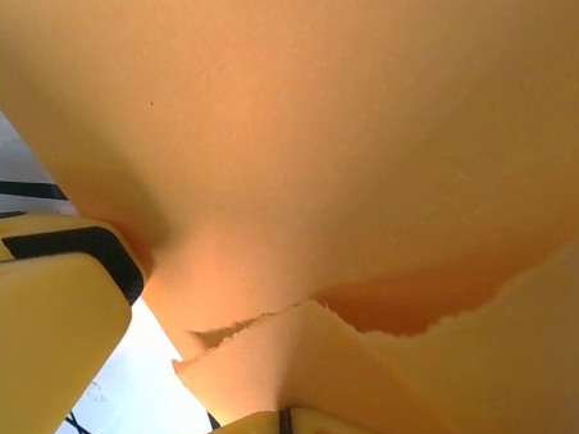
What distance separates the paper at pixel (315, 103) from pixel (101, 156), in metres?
0.053 m
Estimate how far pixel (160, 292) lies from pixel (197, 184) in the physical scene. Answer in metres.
0.033 m
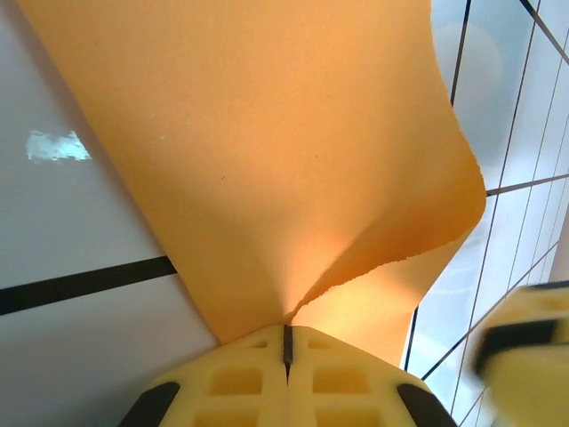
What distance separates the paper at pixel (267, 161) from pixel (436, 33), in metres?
0.088 m
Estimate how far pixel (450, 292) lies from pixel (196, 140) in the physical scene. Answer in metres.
0.179 m
